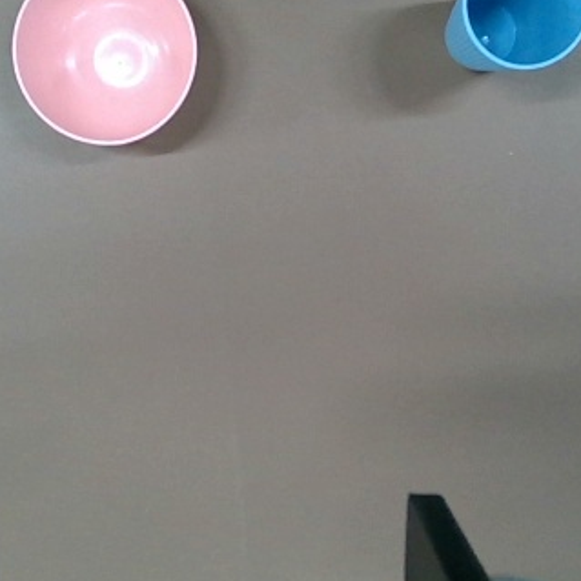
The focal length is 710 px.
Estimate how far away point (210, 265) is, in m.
0.577
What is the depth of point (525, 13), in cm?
52.4
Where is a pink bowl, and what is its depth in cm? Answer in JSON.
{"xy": [104, 31], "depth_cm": 54.7}
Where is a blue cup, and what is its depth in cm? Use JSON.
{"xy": [525, 8], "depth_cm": 52.0}
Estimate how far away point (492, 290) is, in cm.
57.0
